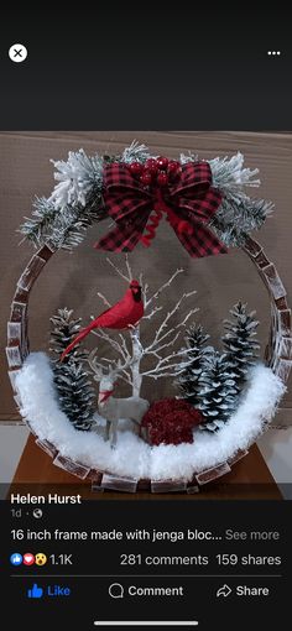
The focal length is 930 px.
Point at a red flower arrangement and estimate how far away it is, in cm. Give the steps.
Location: (171, 421)
Edges: (141, 424), (202, 417)
Size in the image = √((202 - 141)² + (424 - 417)²) = 61 px
Real size ≈ 8.9 cm
Distance = focal length × real size / size in the image = 930 × 8.9 / 61 = 135.7 cm
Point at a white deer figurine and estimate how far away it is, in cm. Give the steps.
Location: (115, 403)
Edges: (92, 355), (115, 446)
Size in the image = √((115 - 92)² + (446 - 355)²) = 94 px
Real size ≈ 13.5 cm
Distance = focal length × real size / size in the image = 930 × 13.5 / 94 = 133.6 cm
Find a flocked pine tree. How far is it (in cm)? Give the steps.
Location: (71, 371)
Edges: (60, 309), (83, 429)
Size in the image = √((83 - 60)² + (429 - 309)²) = 122 px
Real size ≈ 17.9 cm
Distance = focal length × real size / size in the image = 930 × 17.9 / 122 = 136.5 cm
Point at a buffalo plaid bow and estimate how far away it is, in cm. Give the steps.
Location: (168, 199)
Edges: (105, 206), (215, 210)
Size in the image = √((215 - 105)² + (210 - 206)²) = 110 px
Real size ≈ 14.8 cm
Distance = focal length × real size / size in the image = 930 × 14.8 / 110 = 125.1 cm
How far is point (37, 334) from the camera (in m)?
1.538
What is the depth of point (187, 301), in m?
1.522
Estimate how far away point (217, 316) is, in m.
1.526
